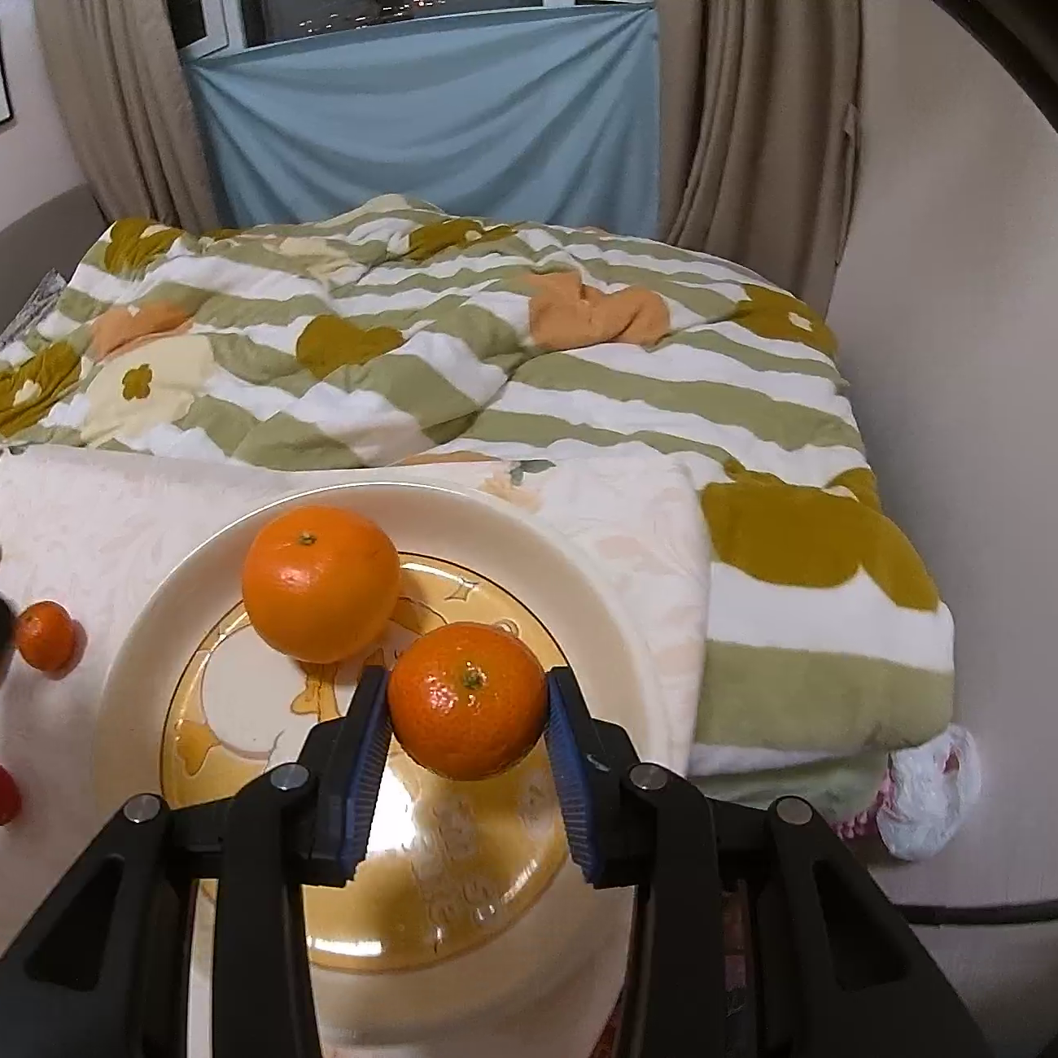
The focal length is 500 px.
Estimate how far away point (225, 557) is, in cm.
19.1
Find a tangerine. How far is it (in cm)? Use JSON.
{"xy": [465, 692], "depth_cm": 10.0}
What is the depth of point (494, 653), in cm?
10.6
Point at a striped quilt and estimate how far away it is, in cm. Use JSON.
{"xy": [383, 332], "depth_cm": 64.5}
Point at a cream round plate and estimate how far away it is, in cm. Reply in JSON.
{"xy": [465, 912], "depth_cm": 12.7}
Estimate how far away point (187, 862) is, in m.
0.06
